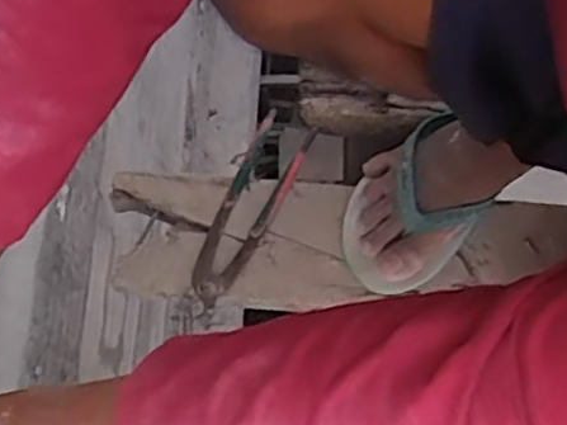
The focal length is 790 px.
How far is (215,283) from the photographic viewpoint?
2.396 ft

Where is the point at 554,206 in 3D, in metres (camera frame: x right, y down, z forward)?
(0.258, -0.006, 0.760)

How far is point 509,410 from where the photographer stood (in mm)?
340

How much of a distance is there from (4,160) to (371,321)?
19.6 centimetres

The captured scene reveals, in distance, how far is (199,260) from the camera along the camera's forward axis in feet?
2.41

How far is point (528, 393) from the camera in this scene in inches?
13.16

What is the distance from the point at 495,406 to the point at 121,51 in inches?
9.47

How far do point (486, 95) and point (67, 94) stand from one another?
244mm

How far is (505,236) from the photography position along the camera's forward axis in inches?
30.05

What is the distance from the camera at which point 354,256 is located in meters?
0.74

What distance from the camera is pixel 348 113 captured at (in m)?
0.80

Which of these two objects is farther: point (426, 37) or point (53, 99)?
point (426, 37)

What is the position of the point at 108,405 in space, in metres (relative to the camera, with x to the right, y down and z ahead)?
(-0.096, 0.106, 0.428)

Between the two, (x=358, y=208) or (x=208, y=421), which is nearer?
(x=208, y=421)

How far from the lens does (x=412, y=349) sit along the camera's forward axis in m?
0.37

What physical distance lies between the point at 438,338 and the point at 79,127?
203 mm

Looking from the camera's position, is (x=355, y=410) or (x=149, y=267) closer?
(x=355, y=410)

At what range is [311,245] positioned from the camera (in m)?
0.75

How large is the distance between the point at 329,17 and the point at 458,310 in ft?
0.52

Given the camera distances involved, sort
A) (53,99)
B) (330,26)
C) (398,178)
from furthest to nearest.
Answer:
(398,178), (330,26), (53,99)

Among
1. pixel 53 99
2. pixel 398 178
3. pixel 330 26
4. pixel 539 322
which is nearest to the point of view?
pixel 539 322

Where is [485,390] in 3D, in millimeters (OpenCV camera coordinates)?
(87, 77, 345)

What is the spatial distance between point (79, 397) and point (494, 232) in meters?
0.46
